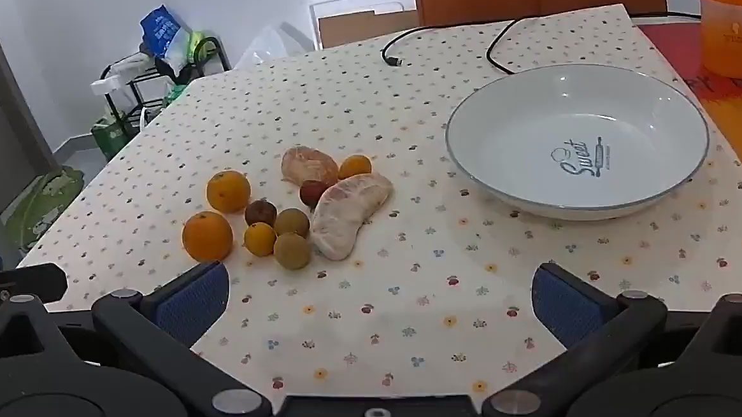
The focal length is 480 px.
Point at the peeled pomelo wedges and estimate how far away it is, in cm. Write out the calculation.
Pixel: (349, 212)
Edge pixels: (322, 194), (363, 223)
Span in pixels = sqrt((363 - 322)^2 + (223 - 194)^2) = 50 px
True span: about 3.9 cm
Distance from the camera = focal length * true span / span in pixels = 480 * 3.9 / 50 = 37.4 cm
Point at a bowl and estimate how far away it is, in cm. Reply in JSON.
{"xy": [677, 107], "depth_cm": 33.5}
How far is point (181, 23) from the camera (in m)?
2.045
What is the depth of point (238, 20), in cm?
200.4
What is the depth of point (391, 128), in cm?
46.9
